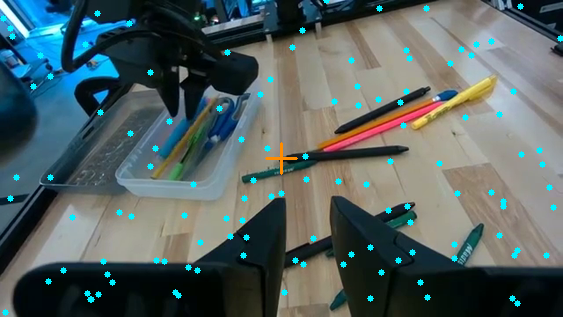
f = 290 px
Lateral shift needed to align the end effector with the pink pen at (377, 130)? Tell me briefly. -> About 0.102m right.
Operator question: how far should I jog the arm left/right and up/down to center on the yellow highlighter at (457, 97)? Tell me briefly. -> Shift 0.202m right and 0.011m up.
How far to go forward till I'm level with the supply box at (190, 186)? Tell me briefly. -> 0.176m forward.
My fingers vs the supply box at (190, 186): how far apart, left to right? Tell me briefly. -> About 0.109m left.
